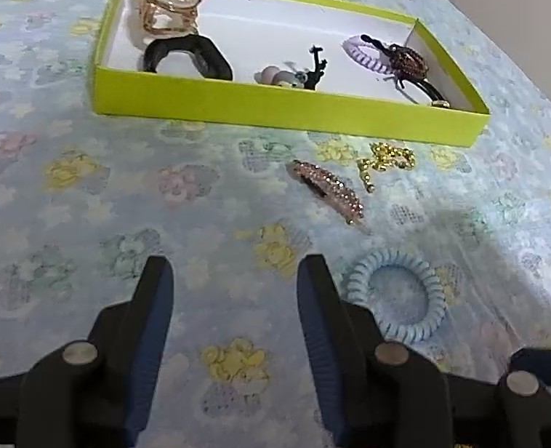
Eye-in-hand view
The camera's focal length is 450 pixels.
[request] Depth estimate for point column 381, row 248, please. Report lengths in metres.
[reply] 0.238
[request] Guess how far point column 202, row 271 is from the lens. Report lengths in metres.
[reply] 0.202
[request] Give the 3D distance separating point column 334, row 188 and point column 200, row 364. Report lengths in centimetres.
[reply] 12.7
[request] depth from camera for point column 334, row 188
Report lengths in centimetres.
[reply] 25.3
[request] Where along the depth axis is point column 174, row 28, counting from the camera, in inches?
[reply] 10.6
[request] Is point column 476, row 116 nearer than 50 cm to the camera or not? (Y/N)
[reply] Y
